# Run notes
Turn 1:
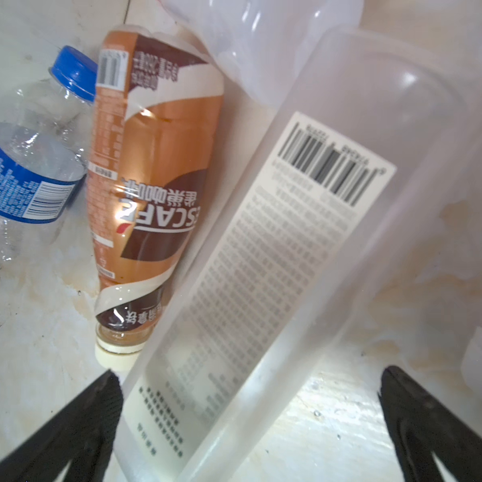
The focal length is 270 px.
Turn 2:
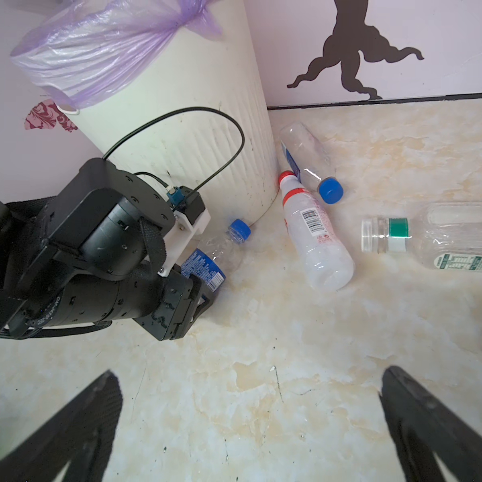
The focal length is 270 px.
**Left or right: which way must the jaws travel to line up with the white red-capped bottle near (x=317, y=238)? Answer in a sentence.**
The answer is right.

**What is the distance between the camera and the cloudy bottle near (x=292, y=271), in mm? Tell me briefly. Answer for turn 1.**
Around 78 millimeters.

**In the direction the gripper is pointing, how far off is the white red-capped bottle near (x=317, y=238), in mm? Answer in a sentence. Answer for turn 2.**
It's 214 millimeters.

